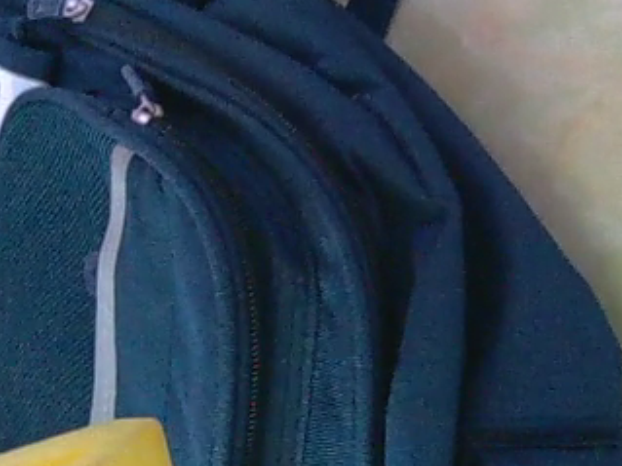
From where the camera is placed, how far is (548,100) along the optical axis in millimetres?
214

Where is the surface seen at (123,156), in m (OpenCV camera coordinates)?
(-0.052, -0.022, 0.227)

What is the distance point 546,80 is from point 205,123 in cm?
10.0

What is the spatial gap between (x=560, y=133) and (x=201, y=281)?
107mm

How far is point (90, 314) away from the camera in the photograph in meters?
0.252

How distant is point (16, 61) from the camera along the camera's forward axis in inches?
12.01

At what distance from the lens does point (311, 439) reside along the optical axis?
7.74 inches

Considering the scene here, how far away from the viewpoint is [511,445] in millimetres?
184

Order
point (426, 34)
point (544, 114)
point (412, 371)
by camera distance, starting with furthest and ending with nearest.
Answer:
point (426, 34) → point (544, 114) → point (412, 371)

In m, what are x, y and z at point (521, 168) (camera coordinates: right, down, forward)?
(0.063, -0.019, 0.223)

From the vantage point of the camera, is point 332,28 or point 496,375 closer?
point 496,375

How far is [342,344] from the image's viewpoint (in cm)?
19.1

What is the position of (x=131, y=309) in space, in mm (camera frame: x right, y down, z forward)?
(-50, 21, 233)

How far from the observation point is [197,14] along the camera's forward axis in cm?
25.3

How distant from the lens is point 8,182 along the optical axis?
29.1cm

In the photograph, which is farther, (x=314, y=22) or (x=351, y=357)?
(x=314, y=22)

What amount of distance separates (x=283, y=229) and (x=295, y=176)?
1.4cm

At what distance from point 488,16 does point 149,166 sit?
4.39 inches

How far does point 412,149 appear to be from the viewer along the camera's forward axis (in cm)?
19.4

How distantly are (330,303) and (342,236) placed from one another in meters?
0.017

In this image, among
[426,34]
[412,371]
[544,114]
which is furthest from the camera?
[426,34]

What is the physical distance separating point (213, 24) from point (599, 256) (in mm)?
140

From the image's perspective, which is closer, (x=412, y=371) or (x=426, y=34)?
(x=412, y=371)
